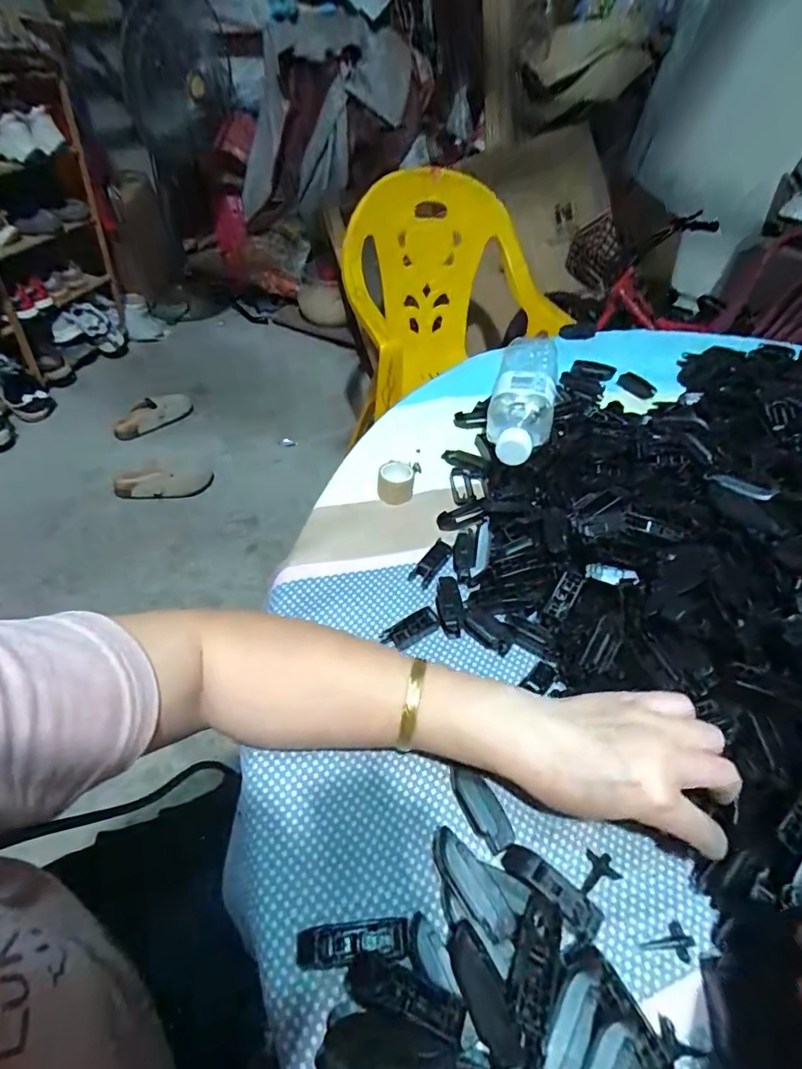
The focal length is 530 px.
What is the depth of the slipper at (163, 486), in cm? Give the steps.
Opposite edges: (113, 484), (211, 484)
Actual size parallel to the image plane ~ 29.0 cm
Apparent size = 211 - 113 = 98 px
Depth = focal length * actual size / apparent size = 530 * 29.0 / 98 = 156.8 cm
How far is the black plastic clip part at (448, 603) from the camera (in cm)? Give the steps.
Opposite edges: (445, 576), (454, 637)
Actual size parallel to the image plane ~ 4.8 cm
Apparent size = sqrt((454 - 445)**2 + (637 - 576)**2) = 62 px
Depth = focal length * actual size / apparent size = 530 * 4.8 / 62 = 41.0 cm
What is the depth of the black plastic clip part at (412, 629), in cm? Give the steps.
Opposite edges: (382, 644), (434, 611)
Actual size parallel to the image plane ~ 4.6 cm
Apparent size = sqrt((434 - 382)**2 + (644 - 611)**2) = 62 px
Depth = focal length * actual size / apparent size = 530 * 4.6 / 62 = 39.3 cm
